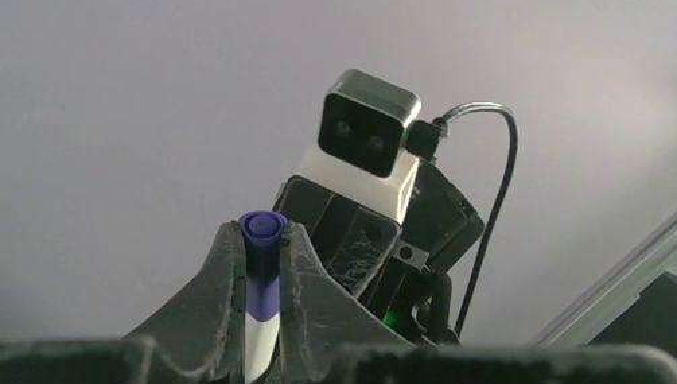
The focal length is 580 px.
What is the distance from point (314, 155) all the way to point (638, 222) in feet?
2.094

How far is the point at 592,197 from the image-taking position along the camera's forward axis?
78.1cm

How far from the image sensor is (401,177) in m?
0.292

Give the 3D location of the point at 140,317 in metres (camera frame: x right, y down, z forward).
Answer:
(-0.268, 0.169, 0.762)

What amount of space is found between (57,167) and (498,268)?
59.2 cm

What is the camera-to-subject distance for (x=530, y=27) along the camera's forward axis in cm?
73.2

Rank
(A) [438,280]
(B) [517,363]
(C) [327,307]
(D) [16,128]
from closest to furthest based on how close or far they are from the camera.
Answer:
(B) [517,363] → (C) [327,307] → (A) [438,280] → (D) [16,128]

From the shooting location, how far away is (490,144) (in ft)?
2.471

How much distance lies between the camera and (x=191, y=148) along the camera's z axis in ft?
2.383

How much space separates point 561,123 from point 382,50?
0.800 feet

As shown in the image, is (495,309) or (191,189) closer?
(191,189)

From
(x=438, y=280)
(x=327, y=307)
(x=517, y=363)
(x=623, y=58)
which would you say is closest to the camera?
(x=517, y=363)

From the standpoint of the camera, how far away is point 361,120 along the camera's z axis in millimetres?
274

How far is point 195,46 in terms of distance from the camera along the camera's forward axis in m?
0.703

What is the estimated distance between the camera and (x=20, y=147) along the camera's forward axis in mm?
706

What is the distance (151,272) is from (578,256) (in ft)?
1.840

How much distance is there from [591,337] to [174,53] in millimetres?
659

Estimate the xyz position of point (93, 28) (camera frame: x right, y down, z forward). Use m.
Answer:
(-0.307, -0.204, 0.688)

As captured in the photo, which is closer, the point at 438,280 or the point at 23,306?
the point at 438,280

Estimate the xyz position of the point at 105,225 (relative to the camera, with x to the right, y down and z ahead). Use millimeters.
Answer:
(-307, 45, 735)

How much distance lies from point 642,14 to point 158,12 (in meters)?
0.595

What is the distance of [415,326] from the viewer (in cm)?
37.5

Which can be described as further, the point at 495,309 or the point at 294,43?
the point at 495,309
